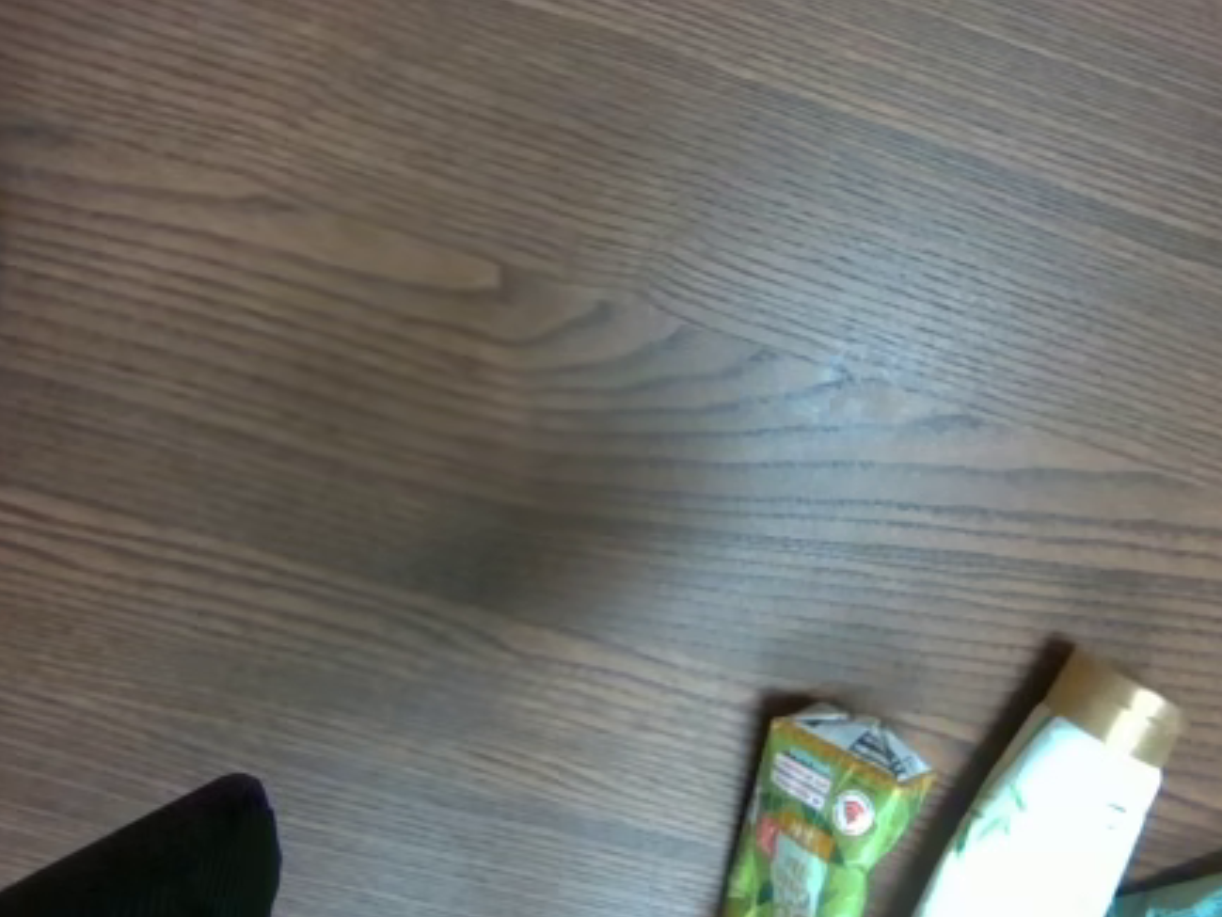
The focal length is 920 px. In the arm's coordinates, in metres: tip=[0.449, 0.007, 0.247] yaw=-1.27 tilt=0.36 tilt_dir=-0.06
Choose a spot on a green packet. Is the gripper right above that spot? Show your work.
Green packet: pixel (842, 780)
Going straight down, the gripper lands at: (648, 517)
Gap right in the picture ≈ 0.063 m
Gap up in the picture ≈ -0.082 m
Picture right, in the arm's axes = (cos(yaw), sin(yaw)) = (cos(-1.27), sin(-1.27)) = (0.296, -0.955)
Picture up, in the arm's axes = (-sin(yaw), cos(yaw)) = (0.955, 0.296)
Move = gap right × picture right + gap up × picture up = 0.063 × (0.296, -0.955) + (-0.082) × (0.955, 0.296) = (-0.060, -0.084) m
Goal = tip + move = (0.449, 0.007) + (-0.060, -0.084) = (0.389, -0.077) m
Length of the move = √((-0.060)² + (-0.084)²) = 0.103 m
Lined up (within 0.02 m)? 0.103 ≥ 0.02, so no
